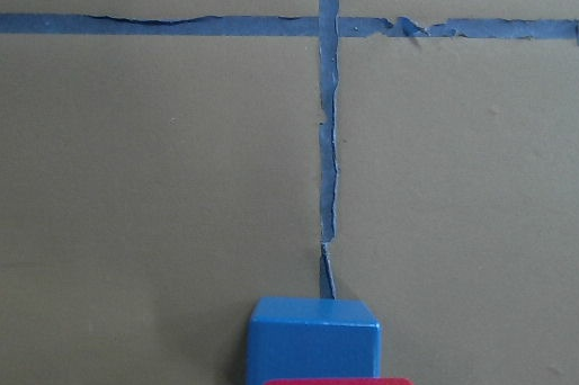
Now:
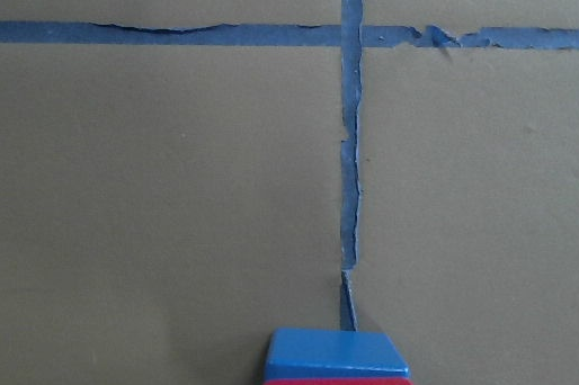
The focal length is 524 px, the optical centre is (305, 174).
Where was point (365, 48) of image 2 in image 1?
[341, 38]
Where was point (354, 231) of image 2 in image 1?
[332, 206]
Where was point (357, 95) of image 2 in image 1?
[334, 81]
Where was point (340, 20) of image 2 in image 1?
[318, 12]
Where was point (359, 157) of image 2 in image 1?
[337, 138]
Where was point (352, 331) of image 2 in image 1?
[331, 299]
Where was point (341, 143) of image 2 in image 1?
[320, 125]
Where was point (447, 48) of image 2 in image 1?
[417, 38]
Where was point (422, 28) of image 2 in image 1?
[394, 19]
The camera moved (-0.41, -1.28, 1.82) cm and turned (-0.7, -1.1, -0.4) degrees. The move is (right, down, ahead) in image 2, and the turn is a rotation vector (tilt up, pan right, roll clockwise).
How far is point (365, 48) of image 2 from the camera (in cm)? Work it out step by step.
In image 1: (341, 38)
Lens distortion: small
Without the rotation = (341, 38) rotated by (0.7, 1.1, 0.4) degrees = (352, 31)
Parallax in y = 31 - 48 = -17 px
Pixels from centre = 31 - 174 = -143 px
Depth = (focal length * move down - pixels from centre * move ahead) / parallax = (524 * (-1.28) - (-143) * 1.82) / (-17) = (-670.72 - (-260.26)) / (-17) = -410.46 / (-17) = 24.1 cm
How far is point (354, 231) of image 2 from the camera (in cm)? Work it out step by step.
In image 1: (332, 206)
Lens distortion: small
Without the rotation = (332, 206) rotated by (0.7, 1.1, 0.4) degrees = (342, 200)
Parallax in y = 200 - 231 = -31 px
Pixels from centre = 200 - 174 = 26 px
Depth = (focal length * move down - pixels from centre * move ahead) / parallax = (524 * (-1.28) - 26 * 1.82) / (-31) = (-670.72 - 47.32) / (-31) = -718.04 / (-31) = 23.2 cm
